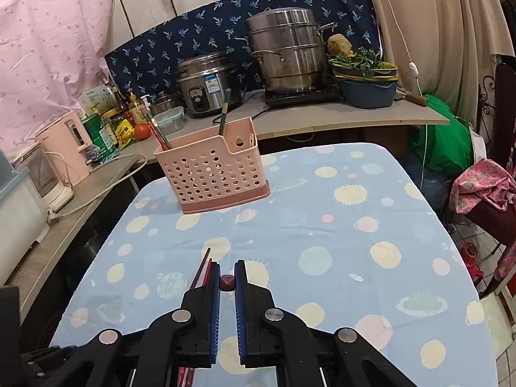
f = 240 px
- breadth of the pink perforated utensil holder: 18.3 centimeters
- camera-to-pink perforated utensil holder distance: 42.7 centimeters
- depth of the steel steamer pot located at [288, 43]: 62.0 centimeters
